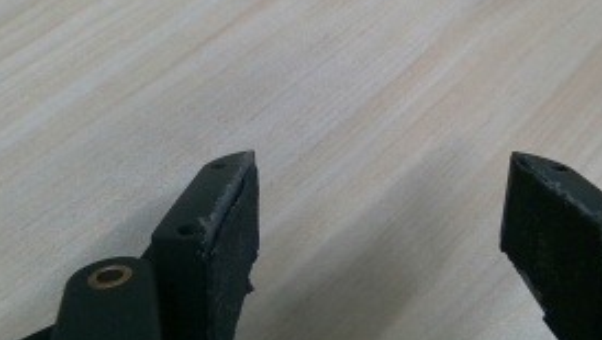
1. The surface at (530, 115) or the surface at (418, 327), farther from camera?
The surface at (530, 115)
2. How far away does the surface at (304, 222) sit from the point where this was shot?
Approximately 12.9 centimeters
3. Compute the depth of the surface at (372, 209) in camera coordinates.
Approximately 13.2 centimeters
4. Say the depth of the surface at (168, 80).
Approximately 14.0 centimeters
5. What is the distance between the camera and the surface at (161, 110)?
Approximately 13.7 centimeters
6. I'd like to know the distance between the surface at (372, 209) and the surface at (530, 115).
Approximately 6.2 centimeters
